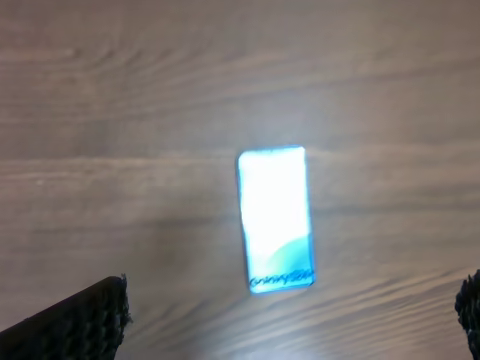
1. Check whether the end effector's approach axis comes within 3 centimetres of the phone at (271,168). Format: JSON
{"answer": false}
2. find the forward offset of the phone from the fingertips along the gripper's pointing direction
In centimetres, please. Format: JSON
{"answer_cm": 27.4}
